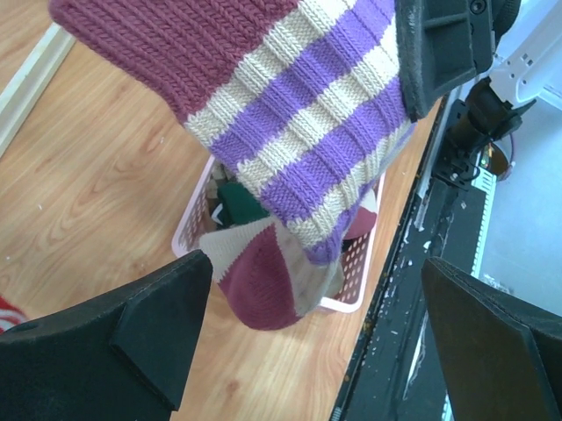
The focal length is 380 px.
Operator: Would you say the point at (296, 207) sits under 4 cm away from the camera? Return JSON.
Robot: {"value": false}
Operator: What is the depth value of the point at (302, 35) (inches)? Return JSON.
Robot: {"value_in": 3.7}
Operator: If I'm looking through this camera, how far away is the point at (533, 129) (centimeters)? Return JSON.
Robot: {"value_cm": 72.3}
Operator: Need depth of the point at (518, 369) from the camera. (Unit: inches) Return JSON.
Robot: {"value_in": 2.9}
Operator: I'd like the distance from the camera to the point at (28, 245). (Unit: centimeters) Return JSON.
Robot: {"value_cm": 44.3}
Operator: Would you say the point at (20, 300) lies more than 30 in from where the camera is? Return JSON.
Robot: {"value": false}
